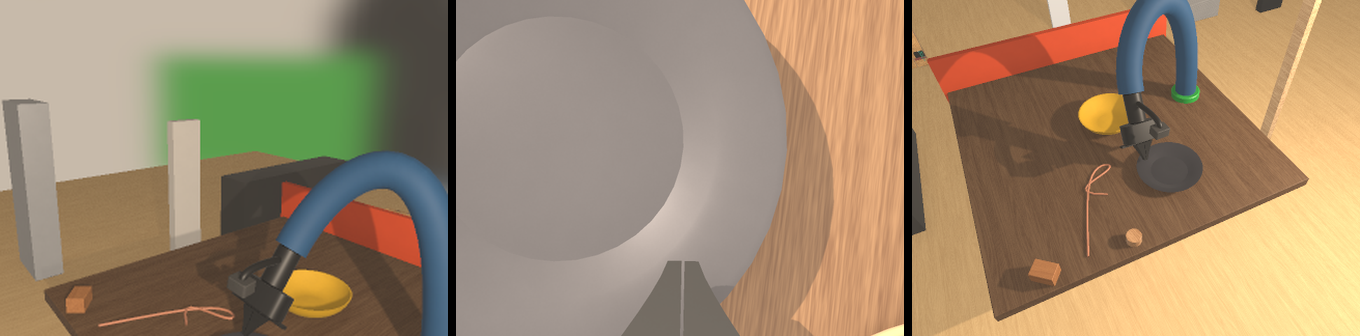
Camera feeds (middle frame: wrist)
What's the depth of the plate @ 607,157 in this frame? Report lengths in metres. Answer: It's roughly 0.130 metres from the lens.
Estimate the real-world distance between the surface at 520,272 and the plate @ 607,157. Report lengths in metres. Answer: Best guess: 0.055 metres.
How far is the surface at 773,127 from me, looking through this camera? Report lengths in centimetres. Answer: The depth is 12.3 centimetres.
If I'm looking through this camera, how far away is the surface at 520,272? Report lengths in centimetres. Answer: Around 12.2 centimetres.
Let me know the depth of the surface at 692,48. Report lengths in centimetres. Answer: 12.9 centimetres, roughly.
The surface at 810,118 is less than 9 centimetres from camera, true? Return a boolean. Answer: false
